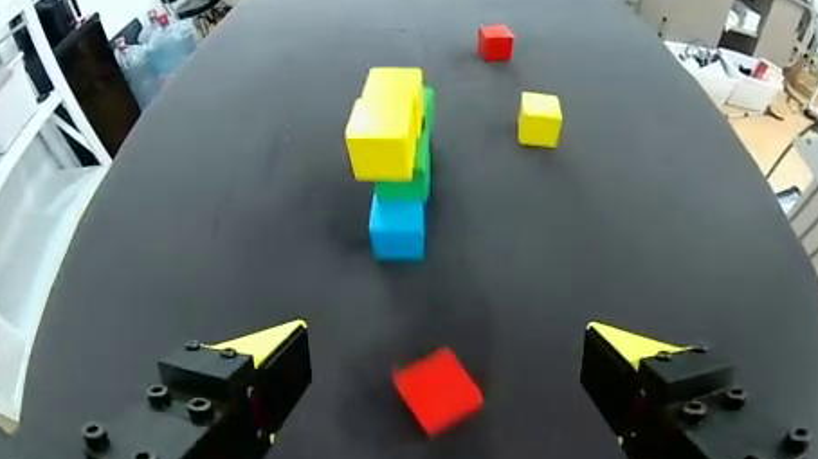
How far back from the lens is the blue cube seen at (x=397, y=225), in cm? The distance between the lens and the blue cube seen at (x=397, y=225) is 21.2 centimetres.
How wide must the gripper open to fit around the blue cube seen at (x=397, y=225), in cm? For the blue cube seen at (x=397, y=225), the width is 3.1 centimetres.
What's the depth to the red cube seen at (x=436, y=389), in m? The red cube seen at (x=436, y=389) sits 0.154 metres from the camera.
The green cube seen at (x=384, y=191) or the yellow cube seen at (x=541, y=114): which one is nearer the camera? Of the green cube seen at (x=384, y=191) and the yellow cube seen at (x=541, y=114), the camera is closer to the green cube.
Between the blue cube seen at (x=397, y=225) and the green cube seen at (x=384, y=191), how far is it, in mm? The actual distance between the green cube seen at (x=384, y=191) and the blue cube seen at (x=397, y=225) is close to 22 millimetres.
